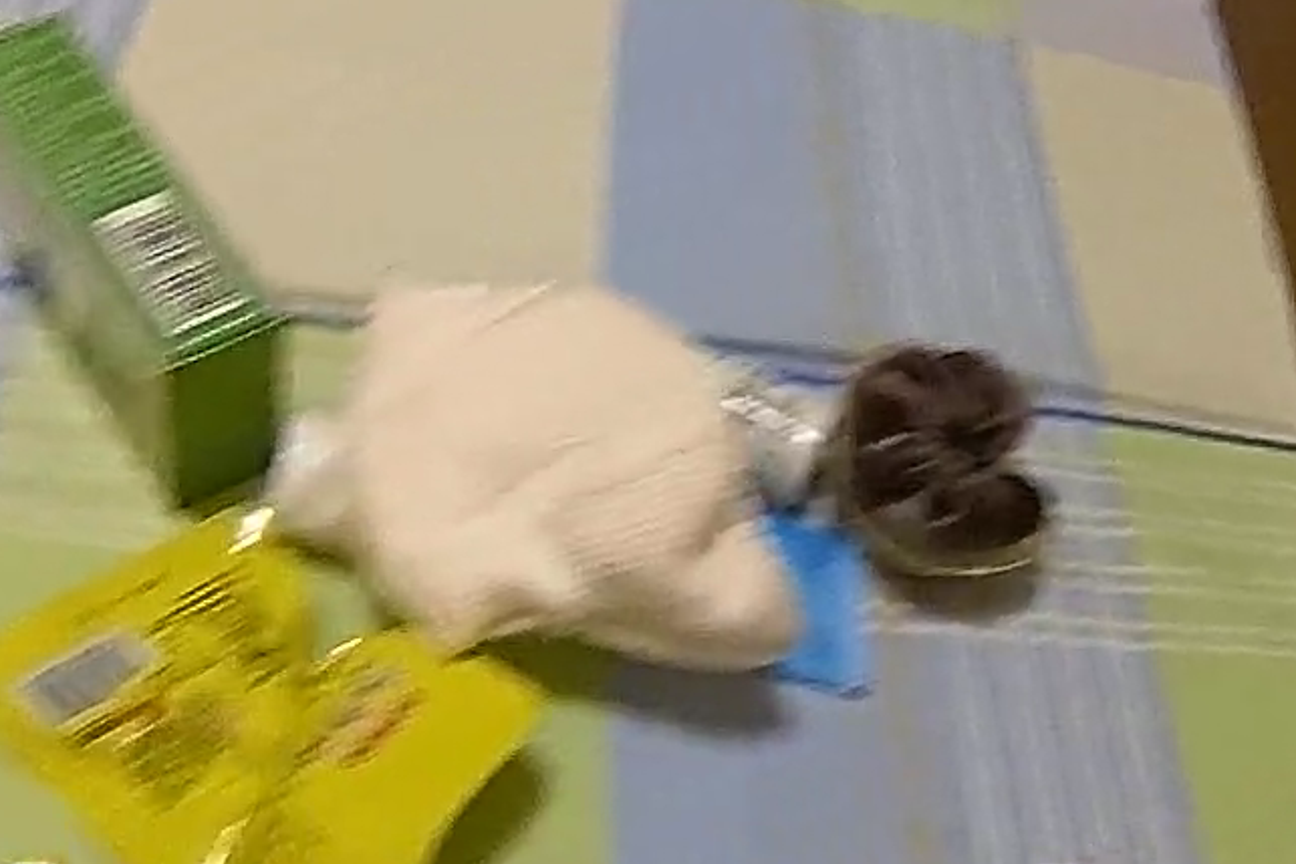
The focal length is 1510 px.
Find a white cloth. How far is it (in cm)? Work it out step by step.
Location: (535, 456)
Edges: (531, 631), (557, 287)
Size in the image = √((557 − 531)² + (631 − 287)²) = 345 px
Real size ≈ 7.2 cm
Depth = focal length × real size / size in the image = 1510 × 7.2 / 345 = 31.5 cm
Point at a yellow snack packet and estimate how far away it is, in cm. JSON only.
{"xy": [277, 792], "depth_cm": 28.1}
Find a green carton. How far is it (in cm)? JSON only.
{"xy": [142, 282], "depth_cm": 30.8}
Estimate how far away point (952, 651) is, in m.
0.356
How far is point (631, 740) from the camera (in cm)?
32.8
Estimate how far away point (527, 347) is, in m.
0.309
